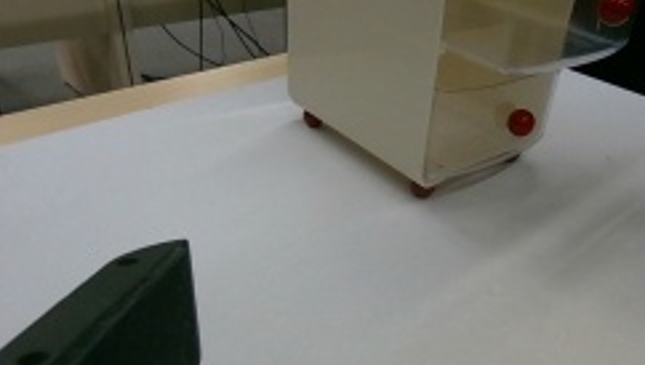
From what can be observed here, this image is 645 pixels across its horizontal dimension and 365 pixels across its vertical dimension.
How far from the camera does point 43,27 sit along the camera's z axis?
1701 mm

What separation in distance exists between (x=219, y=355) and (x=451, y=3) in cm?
21.2

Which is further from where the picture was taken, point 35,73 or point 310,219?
point 35,73

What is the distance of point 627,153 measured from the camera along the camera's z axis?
459 mm

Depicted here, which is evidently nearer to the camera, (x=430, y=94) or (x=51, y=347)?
(x=51, y=347)

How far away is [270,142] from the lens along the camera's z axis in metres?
0.45

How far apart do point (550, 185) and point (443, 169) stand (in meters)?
0.10

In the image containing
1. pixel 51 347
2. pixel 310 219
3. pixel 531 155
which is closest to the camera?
pixel 51 347

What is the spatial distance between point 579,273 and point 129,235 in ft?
0.86

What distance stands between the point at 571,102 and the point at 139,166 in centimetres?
39.5

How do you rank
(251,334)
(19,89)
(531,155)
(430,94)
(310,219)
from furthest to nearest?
(19,89) → (531,155) → (310,219) → (430,94) → (251,334)

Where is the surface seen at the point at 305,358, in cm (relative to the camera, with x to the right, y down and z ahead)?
(-0.8, 8.2, 26.7)

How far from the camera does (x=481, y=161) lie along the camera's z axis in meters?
0.38

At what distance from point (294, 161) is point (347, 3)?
0.12m

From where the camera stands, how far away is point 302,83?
1.453 ft

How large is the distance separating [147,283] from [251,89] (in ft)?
1.53

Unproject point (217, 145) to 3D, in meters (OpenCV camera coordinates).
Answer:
(-0.076, -0.027, 0.443)

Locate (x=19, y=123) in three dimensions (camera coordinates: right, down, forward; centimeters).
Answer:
(-23.6, -4.5, 49.2)

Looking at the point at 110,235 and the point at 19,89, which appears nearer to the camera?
the point at 110,235

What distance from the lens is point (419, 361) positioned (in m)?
0.27

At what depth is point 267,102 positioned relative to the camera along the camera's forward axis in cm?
51.1

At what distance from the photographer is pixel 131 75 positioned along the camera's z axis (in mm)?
1866

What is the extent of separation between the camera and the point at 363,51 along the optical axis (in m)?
0.37
